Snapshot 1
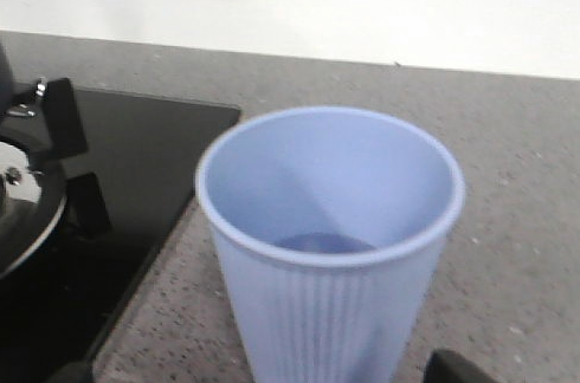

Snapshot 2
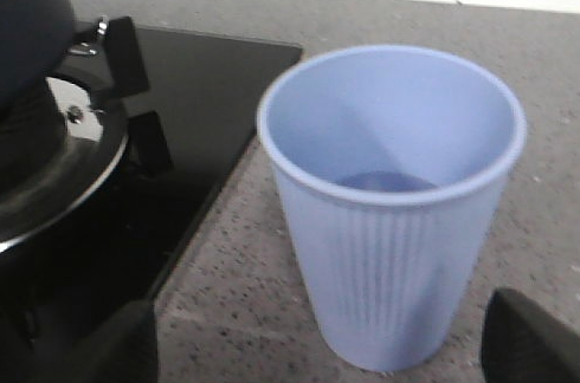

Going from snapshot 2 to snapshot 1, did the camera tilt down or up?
up
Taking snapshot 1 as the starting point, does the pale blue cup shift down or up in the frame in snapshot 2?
up
